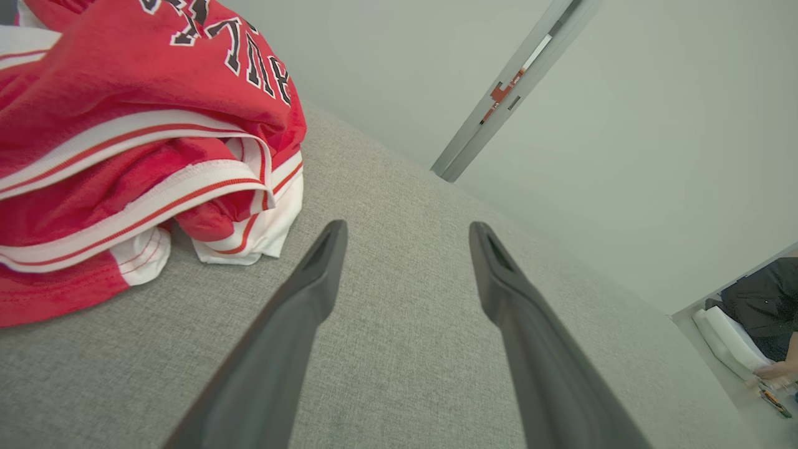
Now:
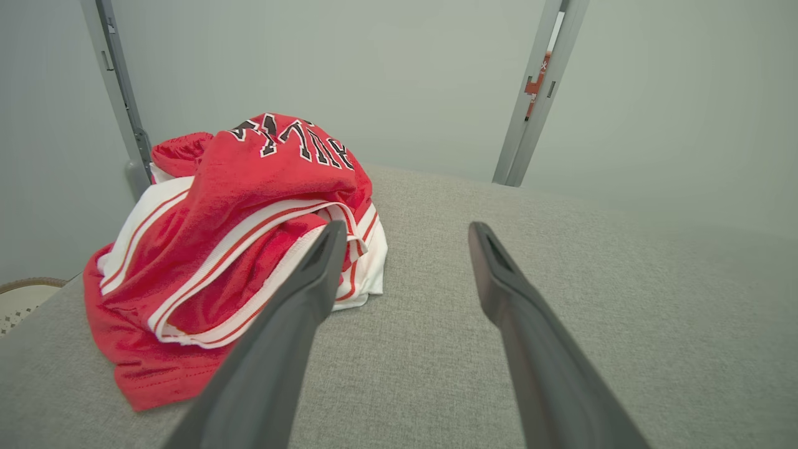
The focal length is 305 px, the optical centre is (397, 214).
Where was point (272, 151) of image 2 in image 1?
[187, 42]
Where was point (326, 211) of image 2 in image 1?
[240, 142]
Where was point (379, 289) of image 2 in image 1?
[276, 252]
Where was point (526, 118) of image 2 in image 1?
[481, 122]
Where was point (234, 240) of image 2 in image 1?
[96, 140]
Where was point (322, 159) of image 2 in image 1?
[252, 78]
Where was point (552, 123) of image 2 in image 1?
[502, 136]
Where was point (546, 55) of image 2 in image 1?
[520, 70]
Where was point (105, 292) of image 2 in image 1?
out of view
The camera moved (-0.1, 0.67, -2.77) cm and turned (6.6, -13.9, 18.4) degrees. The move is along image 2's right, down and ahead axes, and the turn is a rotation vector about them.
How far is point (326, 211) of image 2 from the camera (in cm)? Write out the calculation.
In image 1: (240, 142)
Lens distortion: small
Corrected for the turn = (240, 142) rotated by (-6.6, 13.9, -18.4) degrees = (317, 219)
Parallax in x = 317 − 326 = -9 px, too small to triangulate
Depth by eye ≈ 26.3 cm
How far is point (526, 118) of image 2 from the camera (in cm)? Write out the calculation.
In image 1: (481, 122)
Lens distortion: small
Corrected for the turn = (481, 122) rotated by (-6.6, 13.9, -18.4) degrees = (531, 118)
Parallax in x = 531 − 526 = 5 px, too small to triangulate
Depth by eye ≈ 70.3 cm
